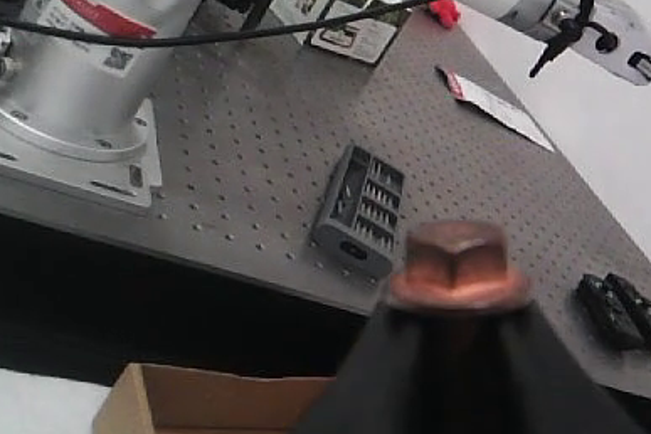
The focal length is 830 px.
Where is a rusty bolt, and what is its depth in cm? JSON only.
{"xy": [456, 271], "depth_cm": 10.5}
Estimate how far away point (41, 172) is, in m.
0.519
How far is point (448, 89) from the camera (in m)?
1.284
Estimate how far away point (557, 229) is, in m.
1.032
